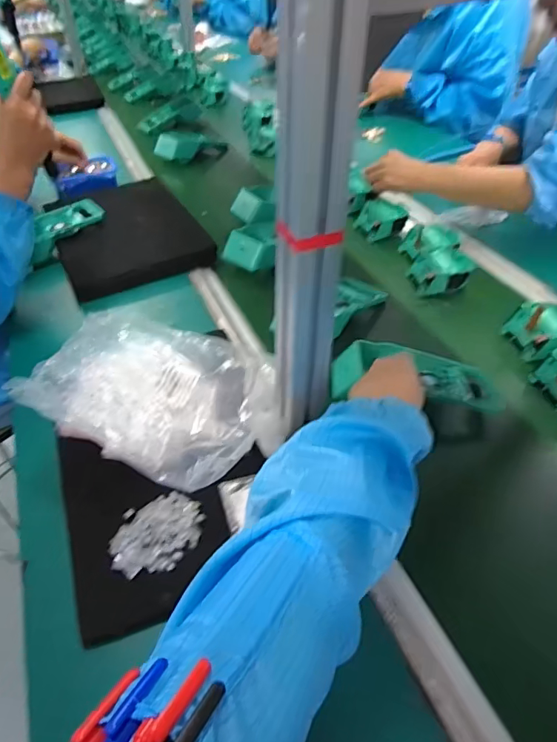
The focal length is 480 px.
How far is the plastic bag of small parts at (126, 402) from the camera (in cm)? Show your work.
Opposite edges: (73, 333), (274, 436)
True size ~ 26.5 cm
Apparent size = sqrt((274 - 73)**2 + (436 - 333)**2) = 226 px
Depth = focal length * true size / apparent size = 480 * 26.5 / 226 = 56.3 cm
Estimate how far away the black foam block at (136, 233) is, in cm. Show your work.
Opposite edges: (61, 265), (201, 224)
True size ~ 26.8 cm
Apparent size = sqrt((201 - 61)**2 + (265 - 224)**2) = 146 px
Depth = focal length * true size / apparent size = 480 * 26.8 / 146 = 88.1 cm
